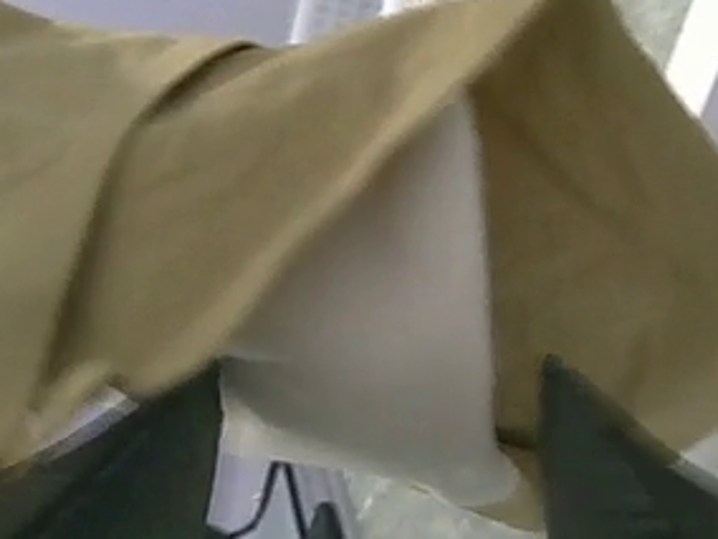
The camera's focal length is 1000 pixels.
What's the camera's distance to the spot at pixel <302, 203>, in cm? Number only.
13.2

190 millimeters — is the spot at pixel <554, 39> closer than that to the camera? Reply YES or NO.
YES

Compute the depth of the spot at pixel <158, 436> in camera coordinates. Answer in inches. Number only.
4.7

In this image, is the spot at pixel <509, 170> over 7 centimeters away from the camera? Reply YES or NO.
YES

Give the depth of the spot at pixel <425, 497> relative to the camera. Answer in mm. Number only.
580

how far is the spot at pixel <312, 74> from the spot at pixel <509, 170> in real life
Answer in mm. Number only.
38

